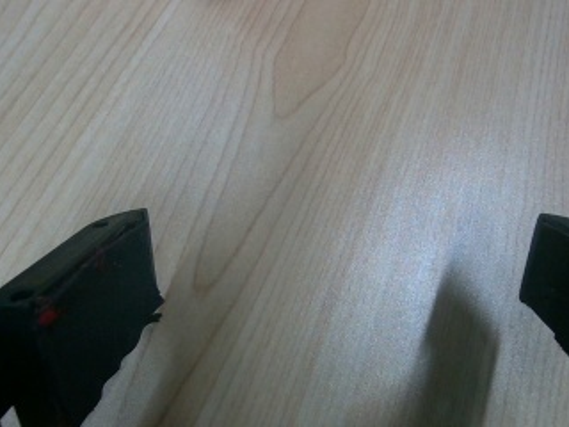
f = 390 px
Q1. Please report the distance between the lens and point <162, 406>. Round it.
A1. I'd say 9 centimetres.

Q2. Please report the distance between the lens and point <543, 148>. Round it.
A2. I'd say 12 centimetres.

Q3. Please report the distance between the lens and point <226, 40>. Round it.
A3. I'd say 14 centimetres.

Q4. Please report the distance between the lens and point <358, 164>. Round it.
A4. I'd say 12 centimetres.

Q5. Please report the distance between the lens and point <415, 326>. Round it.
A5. I'd say 10 centimetres.

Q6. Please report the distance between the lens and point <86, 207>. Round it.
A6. I'd say 11 centimetres.

